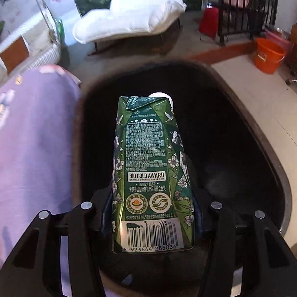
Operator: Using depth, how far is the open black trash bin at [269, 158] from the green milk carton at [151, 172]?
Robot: 12.5 centimeters.
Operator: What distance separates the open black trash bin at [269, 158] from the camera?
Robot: 12.1 centimeters.
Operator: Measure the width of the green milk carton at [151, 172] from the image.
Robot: 4.9 centimeters.
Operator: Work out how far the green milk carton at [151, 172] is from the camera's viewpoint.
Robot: 9.3 centimeters.
